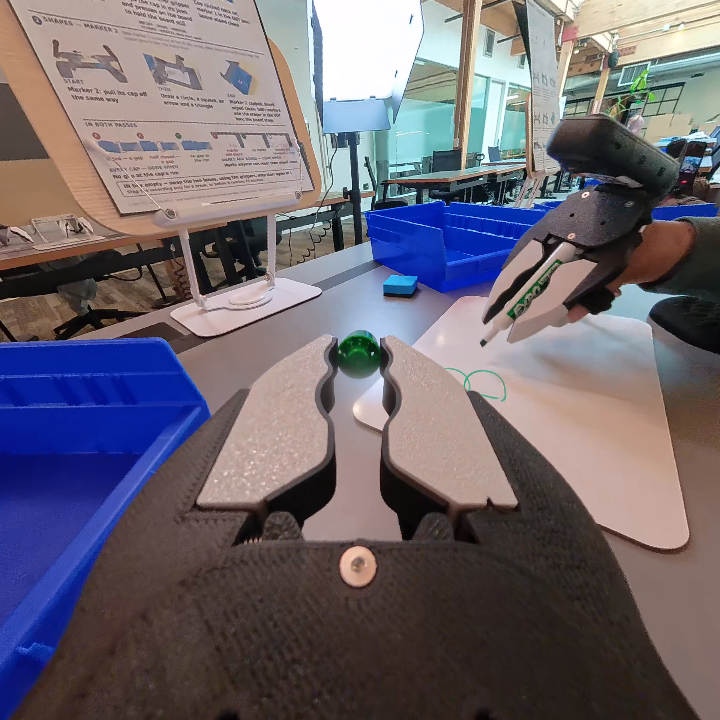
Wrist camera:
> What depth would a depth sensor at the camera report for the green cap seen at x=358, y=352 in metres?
It's 0.119 m away.
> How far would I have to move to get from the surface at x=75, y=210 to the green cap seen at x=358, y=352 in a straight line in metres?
1.899 m
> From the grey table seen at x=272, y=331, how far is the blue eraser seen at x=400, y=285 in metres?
The distance is about 0.218 m.
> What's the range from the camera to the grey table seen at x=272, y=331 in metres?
Approximately 0.437 m.
